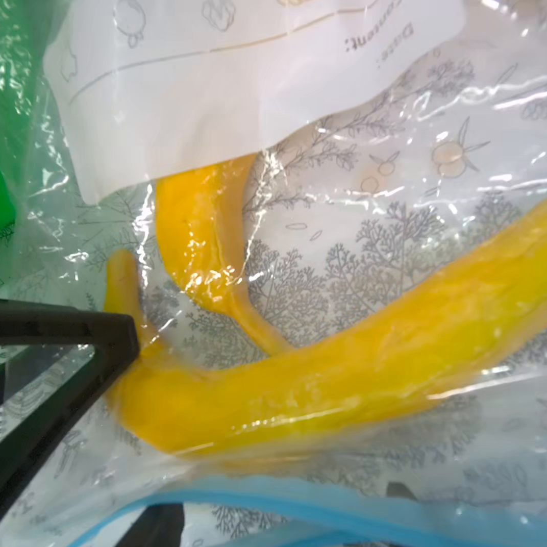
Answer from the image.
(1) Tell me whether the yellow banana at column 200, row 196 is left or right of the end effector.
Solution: left
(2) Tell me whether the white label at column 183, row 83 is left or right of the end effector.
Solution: left
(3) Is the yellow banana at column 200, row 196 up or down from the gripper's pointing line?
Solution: up
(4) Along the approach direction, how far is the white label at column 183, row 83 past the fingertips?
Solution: 8.2 centimeters
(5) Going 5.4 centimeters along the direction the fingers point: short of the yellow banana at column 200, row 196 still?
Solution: yes
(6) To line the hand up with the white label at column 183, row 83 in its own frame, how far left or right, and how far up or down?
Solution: left 3.5 centimeters / up 10.0 centimeters
